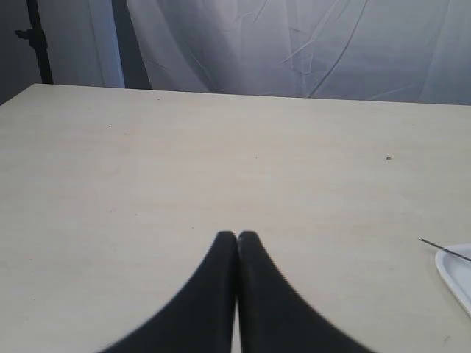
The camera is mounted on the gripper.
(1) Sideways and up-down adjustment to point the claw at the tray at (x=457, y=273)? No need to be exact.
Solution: 0.20 m right; 0.14 m down
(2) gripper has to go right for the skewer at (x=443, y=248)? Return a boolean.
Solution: true
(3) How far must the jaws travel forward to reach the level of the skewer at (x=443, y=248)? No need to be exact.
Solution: approximately 0.20 m
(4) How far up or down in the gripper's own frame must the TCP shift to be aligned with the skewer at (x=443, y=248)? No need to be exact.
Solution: 0.13 m down
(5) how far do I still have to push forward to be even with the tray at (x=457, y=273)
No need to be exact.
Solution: approximately 0.18 m
